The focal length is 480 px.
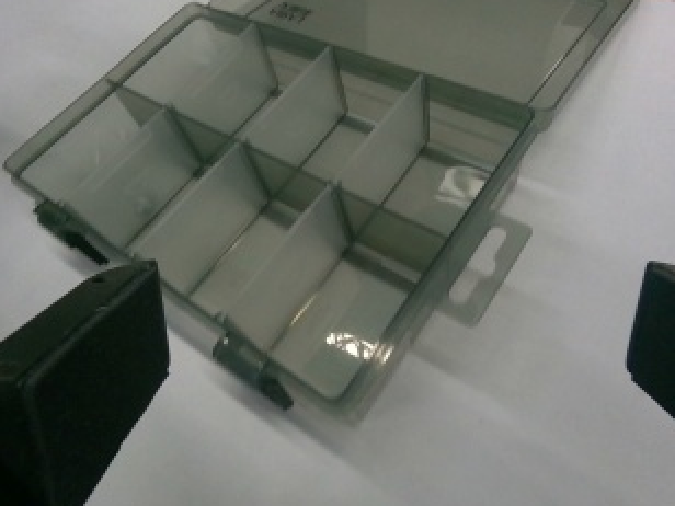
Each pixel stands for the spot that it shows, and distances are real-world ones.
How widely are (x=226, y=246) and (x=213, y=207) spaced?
0.024m

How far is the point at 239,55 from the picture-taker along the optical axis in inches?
9.28

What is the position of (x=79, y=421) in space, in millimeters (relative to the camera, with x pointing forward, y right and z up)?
(66, -35, -23)

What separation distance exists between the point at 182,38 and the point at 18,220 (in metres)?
0.132

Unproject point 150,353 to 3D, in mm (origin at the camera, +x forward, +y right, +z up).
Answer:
(84, -33, -18)

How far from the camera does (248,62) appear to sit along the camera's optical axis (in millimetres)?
243

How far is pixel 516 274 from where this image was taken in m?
0.189

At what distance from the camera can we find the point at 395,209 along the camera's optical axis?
213mm

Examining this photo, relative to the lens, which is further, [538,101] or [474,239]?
[538,101]

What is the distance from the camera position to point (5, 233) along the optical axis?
25.6 centimetres

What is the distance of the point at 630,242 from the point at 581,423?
0.250ft

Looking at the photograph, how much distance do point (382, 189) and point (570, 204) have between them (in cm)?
8.0

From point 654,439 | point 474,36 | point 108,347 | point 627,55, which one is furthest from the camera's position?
point 474,36

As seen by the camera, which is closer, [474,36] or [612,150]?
[612,150]

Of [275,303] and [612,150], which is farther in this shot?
[612,150]

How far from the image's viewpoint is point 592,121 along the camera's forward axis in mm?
217

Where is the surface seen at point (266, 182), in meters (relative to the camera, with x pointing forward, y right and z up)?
(0.215, -0.032, 0.031)

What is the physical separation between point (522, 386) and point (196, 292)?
138mm

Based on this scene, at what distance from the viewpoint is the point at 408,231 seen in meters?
0.169

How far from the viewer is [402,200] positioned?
214mm

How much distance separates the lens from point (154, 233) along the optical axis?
181 mm

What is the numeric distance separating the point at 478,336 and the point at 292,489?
8.7 centimetres

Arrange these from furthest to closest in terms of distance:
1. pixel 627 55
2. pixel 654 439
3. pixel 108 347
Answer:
pixel 627 55 > pixel 654 439 > pixel 108 347
